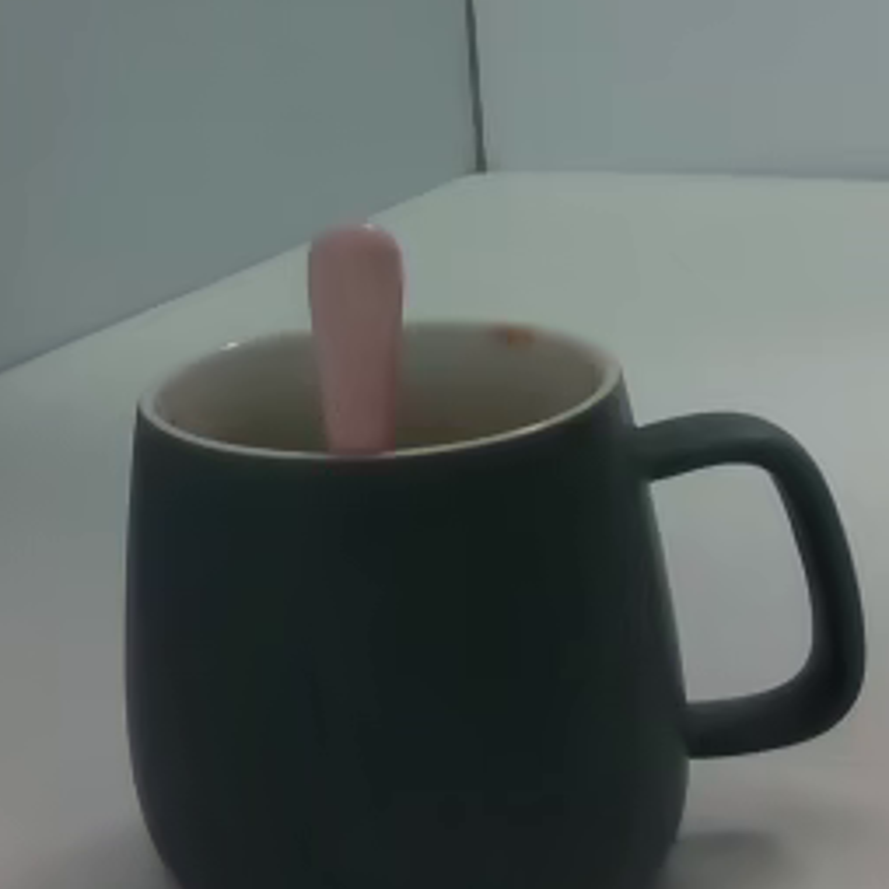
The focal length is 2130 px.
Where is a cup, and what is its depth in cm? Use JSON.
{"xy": [418, 691], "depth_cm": 31.8}
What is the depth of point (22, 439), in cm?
63.1
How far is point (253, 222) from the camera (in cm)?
81.7
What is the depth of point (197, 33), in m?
0.78
